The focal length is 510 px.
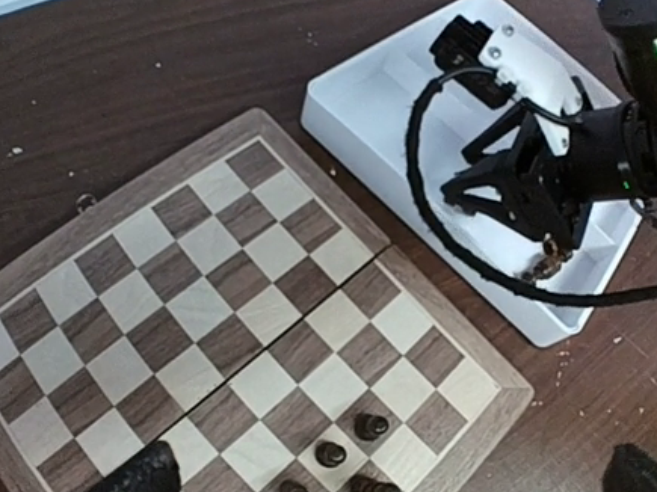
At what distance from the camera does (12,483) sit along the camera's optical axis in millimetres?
233

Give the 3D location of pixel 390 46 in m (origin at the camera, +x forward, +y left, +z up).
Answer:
(0.412, -0.051, 0.172)

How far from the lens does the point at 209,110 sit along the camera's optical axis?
391 millimetres

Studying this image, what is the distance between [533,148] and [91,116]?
32.6cm

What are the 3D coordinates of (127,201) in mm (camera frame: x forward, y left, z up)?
(320, 133, 28)

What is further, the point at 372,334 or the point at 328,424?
the point at 372,334

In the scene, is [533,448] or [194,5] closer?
[533,448]

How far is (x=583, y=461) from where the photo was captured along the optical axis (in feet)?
1.059

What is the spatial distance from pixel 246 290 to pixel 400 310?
98 millimetres

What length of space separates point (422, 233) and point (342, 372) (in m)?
0.128

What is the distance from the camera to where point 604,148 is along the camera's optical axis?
24.5 cm

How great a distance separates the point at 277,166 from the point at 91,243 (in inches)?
5.39

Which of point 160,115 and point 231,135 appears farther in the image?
point 160,115

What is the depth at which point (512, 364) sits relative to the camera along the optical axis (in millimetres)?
348

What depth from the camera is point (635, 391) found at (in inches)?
13.96

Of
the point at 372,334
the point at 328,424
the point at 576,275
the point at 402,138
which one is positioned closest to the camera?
the point at 328,424

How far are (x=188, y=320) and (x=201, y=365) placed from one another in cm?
2.8

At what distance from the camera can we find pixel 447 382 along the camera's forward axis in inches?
12.14

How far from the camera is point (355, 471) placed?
276mm

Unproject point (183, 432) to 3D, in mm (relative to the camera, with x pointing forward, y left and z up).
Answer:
(267, 83, -104)

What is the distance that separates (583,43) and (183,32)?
0.474 meters

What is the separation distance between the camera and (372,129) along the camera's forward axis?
410mm

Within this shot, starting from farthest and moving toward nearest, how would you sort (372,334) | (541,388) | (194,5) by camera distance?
1. (194,5)
2. (541,388)
3. (372,334)
